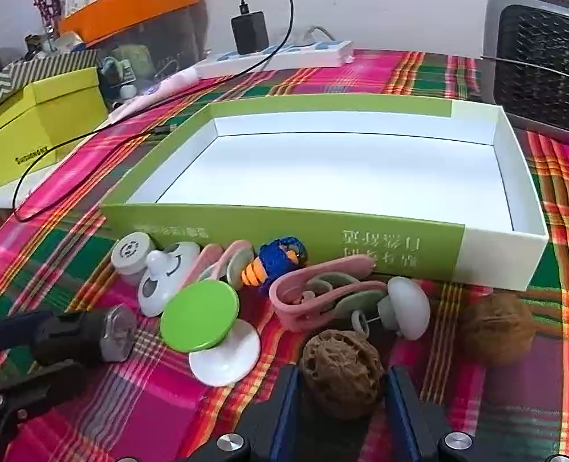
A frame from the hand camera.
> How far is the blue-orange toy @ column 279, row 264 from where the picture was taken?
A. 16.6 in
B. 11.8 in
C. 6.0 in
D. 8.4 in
C. 6.0 in
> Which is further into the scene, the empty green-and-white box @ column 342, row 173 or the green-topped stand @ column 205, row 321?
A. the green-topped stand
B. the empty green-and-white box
B. the empty green-and-white box
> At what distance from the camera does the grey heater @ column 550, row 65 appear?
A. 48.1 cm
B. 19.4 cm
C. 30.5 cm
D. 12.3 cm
B. 19.4 cm
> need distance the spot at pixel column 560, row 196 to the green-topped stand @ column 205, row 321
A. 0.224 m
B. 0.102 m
A. 0.224 m
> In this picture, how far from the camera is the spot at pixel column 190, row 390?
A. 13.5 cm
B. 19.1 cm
A. 13.5 cm
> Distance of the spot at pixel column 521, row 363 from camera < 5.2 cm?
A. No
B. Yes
A. No
